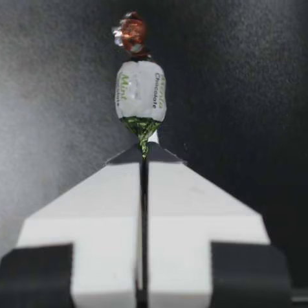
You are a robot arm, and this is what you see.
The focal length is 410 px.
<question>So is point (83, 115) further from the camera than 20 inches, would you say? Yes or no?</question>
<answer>no</answer>
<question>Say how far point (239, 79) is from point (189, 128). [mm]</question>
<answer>55 millimeters</answer>
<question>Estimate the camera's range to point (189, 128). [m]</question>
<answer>0.326 meters</answer>
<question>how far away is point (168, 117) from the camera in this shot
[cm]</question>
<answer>32.8 centimeters</answer>
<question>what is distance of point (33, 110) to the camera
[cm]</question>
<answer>33.7 centimeters</answer>
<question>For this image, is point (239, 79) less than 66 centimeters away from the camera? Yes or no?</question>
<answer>yes</answer>
